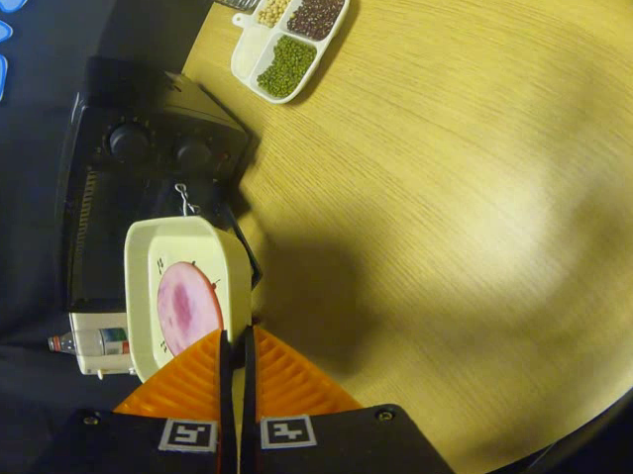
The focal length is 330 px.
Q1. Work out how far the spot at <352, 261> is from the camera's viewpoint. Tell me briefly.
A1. Depth: 26.0cm.

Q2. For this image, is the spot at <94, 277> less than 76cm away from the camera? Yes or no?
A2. Yes.

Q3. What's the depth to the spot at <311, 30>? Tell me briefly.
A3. It's roughly 24.8cm from the lens.

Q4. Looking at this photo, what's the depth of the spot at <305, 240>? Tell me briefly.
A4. Estimated at 29.5cm.

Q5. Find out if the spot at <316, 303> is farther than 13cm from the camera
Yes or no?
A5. Yes.

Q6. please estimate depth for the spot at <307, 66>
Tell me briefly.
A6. Estimated at 26.0cm.

